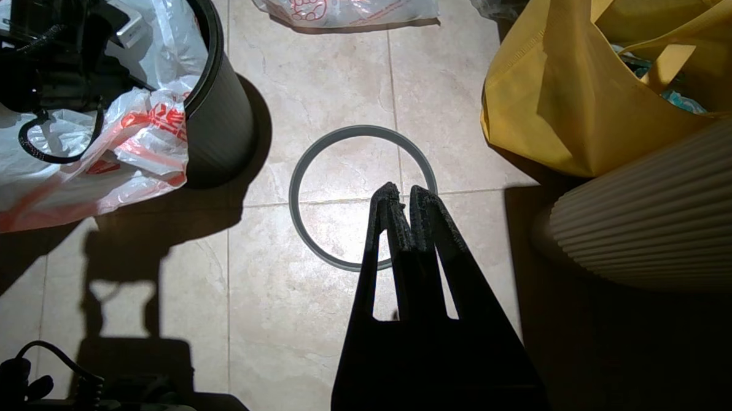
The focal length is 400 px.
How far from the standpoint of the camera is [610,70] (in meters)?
0.378

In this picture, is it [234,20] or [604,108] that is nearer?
[604,108]

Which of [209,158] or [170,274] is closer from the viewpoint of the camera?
[209,158]

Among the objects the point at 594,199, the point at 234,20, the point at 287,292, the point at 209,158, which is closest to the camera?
the point at 594,199

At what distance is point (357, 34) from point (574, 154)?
459 millimetres

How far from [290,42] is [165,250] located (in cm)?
44.4

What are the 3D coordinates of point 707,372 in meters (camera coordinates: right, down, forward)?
(0.563, 0.275, 0.628)

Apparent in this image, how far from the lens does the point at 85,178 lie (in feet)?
1.224

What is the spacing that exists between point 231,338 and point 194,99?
0.400 m

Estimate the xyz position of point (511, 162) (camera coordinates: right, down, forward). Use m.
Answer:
(0.263, -0.077, 0.710)

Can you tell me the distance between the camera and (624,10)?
0.478 m

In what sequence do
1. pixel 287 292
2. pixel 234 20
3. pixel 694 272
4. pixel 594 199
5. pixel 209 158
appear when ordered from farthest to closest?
pixel 234 20 > pixel 287 292 > pixel 209 158 > pixel 594 199 > pixel 694 272

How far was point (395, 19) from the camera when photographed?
77.2 centimetres

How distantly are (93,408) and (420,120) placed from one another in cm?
62.0

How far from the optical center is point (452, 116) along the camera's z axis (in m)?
0.748

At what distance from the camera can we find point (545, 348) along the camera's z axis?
0.635m

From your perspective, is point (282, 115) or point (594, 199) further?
point (282, 115)

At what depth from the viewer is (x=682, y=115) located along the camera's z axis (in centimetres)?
36.4

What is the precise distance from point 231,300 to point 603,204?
0.569m

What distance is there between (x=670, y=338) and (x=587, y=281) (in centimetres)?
16.4

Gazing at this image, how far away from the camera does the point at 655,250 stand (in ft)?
1.376

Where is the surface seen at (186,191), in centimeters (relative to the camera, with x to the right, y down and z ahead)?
(-31.3, -2.4, 70.3)

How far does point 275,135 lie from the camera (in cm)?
72.1
